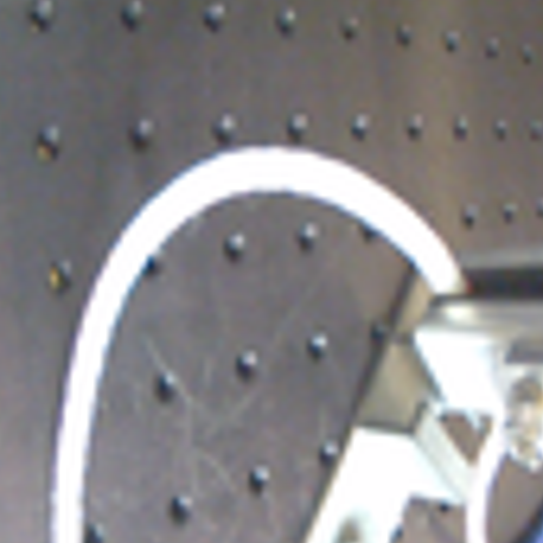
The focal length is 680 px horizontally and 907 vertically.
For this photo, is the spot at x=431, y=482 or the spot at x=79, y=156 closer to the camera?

spot at x=79, y=156

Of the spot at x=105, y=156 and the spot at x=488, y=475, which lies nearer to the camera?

spot at x=105, y=156

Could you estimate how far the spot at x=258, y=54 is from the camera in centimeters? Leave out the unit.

18.9

